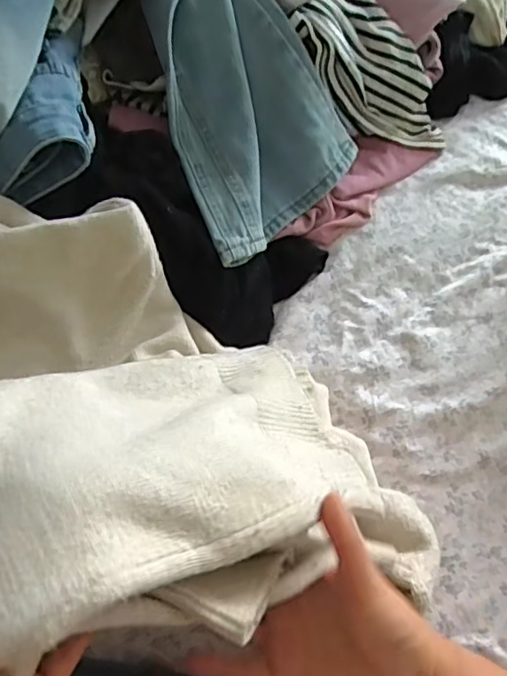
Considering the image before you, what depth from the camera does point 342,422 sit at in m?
0.536

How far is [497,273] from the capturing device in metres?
0.602

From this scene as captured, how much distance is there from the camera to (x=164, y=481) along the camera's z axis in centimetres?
29.3

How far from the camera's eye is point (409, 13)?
633 mm

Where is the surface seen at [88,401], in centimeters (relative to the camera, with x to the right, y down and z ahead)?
(-10.7, 4.1, 37.8)

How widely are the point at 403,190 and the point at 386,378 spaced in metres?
0.216

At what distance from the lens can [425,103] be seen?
0.657 m

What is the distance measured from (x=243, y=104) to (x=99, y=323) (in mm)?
254

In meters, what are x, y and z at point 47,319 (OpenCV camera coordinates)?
(-0.172, -0.016, 0.486)

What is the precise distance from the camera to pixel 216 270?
0.545 m

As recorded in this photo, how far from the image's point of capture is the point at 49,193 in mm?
514

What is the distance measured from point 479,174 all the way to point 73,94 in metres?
0.430

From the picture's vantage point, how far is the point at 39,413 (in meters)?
0.350

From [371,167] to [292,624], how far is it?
18.29 inches

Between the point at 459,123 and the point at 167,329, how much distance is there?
428 millimetres

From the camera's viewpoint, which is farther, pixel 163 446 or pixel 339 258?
pixel 339 258

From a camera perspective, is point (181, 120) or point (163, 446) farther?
point (181, 120)

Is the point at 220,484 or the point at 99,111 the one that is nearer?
the point at 220,484

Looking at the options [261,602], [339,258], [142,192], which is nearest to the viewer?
[261,602]

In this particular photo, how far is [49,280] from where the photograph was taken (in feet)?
1.561

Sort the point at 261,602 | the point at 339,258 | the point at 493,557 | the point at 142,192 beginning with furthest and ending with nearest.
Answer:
1. the point at 339,258
2. the point at 142,192
3. the point at 493,557
4. the point at 261,602

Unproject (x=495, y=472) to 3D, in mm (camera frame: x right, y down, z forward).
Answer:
(211, 117, 520)

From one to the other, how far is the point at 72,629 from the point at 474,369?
0.431 m
